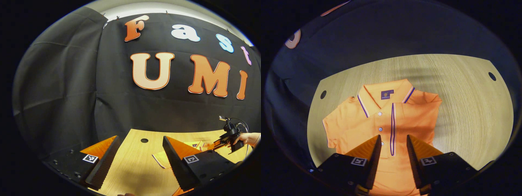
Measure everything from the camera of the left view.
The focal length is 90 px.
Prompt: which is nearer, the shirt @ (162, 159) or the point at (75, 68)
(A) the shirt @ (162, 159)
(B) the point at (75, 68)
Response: (A) the shirt @ (162, 159)

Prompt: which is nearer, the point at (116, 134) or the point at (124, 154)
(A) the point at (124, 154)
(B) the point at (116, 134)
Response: (A) the point at (124, 154)

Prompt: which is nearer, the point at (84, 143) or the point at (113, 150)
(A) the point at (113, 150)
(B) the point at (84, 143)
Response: (A) the point at (113, 150)

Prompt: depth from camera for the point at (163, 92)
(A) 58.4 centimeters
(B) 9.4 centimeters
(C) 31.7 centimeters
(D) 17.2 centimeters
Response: (A) 58.4 centimeters

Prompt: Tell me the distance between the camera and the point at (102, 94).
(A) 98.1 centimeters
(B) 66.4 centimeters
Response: (B) 66.4 centimeters

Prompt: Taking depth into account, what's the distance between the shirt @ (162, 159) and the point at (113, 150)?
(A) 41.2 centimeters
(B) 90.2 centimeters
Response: (A) 41.2 centimeters

